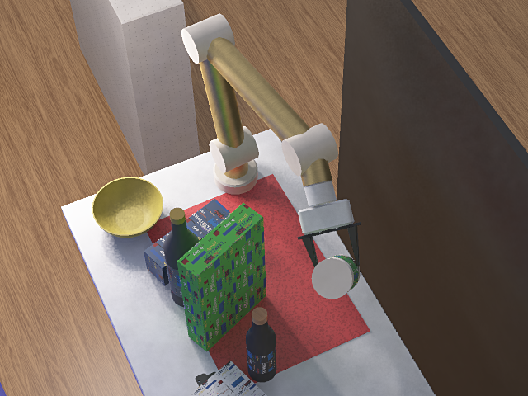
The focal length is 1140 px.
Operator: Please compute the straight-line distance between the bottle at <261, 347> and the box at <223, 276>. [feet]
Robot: Roughly 0.5 feet.
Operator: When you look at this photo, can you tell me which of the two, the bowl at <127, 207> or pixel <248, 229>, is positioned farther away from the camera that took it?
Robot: The bowl at <127, 207>.
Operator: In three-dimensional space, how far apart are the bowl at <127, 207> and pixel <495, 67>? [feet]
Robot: Roughly 6.2 feet.
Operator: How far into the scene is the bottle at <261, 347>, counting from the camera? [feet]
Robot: Roughly 7.4 feet.
